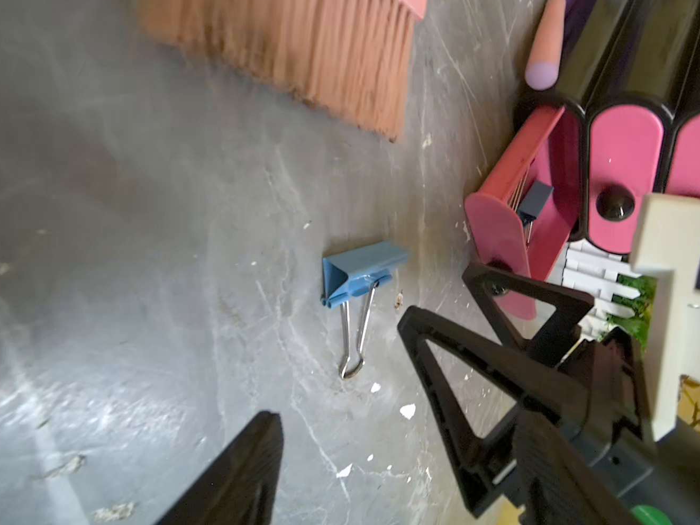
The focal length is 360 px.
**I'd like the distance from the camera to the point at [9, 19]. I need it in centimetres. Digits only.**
9.3

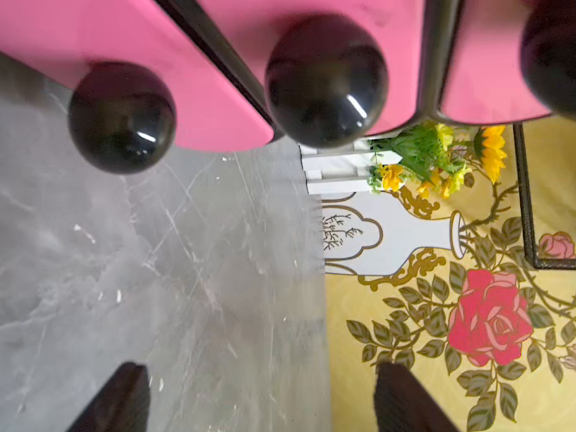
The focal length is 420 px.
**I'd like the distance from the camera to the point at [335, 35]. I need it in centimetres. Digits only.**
9.1

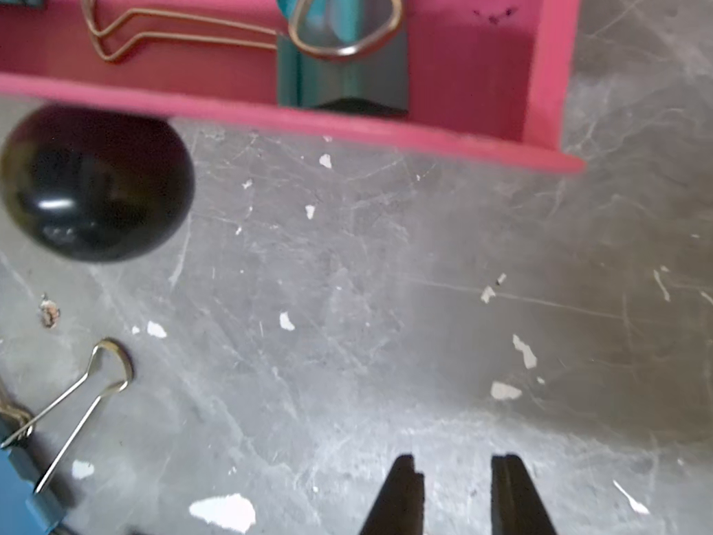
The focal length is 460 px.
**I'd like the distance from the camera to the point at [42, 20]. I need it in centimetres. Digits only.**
12.7

